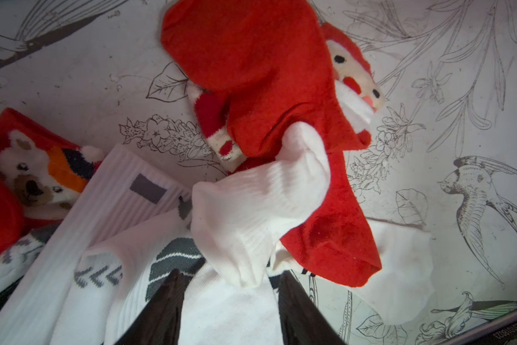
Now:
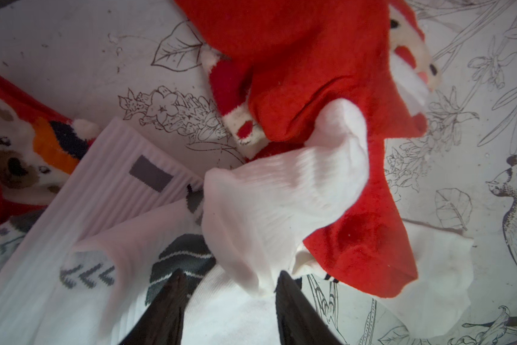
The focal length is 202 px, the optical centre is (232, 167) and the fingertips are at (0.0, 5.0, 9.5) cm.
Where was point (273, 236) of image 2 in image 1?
[253, 236]
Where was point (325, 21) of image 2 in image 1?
[281, 64]
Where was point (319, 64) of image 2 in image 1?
[280, 96]
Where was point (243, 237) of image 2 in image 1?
[226, 239]
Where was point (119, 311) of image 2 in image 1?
[123, 307]
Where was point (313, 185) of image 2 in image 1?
[282, 192]
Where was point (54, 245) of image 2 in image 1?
[68, 251]
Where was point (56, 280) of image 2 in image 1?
[71, 281]
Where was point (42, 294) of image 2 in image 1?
[58, 294]
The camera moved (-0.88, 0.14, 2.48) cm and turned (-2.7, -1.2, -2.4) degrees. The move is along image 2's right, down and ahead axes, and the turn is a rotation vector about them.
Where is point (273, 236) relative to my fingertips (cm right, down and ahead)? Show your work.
Match in image 1: (253, 236)
Lens distortion: small
Without the rotation = (253, 236) rotated by (2.7, 1.2, 2.4) degrees = (254, 227)
Shift in x = 254 - 273 = -19 px
Pixels from centre = 254 - 232 = 22 px
Depth = (focal length × move right - pixels from centre × move ahead) / shift = (202 × (-0.88) - 22 × 2.48) / (-19) = (-177.76 - 54.56) / (-19) = -232.32 / (-19) = 12.2 cm
Right of the camera ≈ 2.5 cm
Down from the camera ≈ 3.9 cm
From the fingertips = (right, down, depth) - fingertips = (2.5, 3.9, 12.2) - (0.0, 5.0, 9.5) = (2.5, -1.1, 2.7) cm
Between the fingers? no
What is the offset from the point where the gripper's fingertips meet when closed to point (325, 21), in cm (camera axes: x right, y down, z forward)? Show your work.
Match in image 1: (281, 64)
Lens distortion: small
Without the rotation = (281, 64) rotated by (2.7, 1.2, 2.4) degrees = (291, 53)
Shift in x = 291 - 325 = -34 px
Pixels from centre = 291 - 232 = 59 px
Depth = (focal length × move right - pixels from centre × move ahead) / shift = (202 × (-0.88) - 59 × 2.48) / (-34) = (-177.76 - 146.32) / (-34) = -324.08 / (-34) = 9.5 cm
Right of the camera ≈ 4.4 cm
Down from the camera ≈ -6.5 cm
From the fingertips = (right, down, depth) - fingertips = (4.4, -6.5, 9.5) - (0.0, 5.0, 9.5) = (4.4, -11.5, 0.0) cm
Between the fingers? no
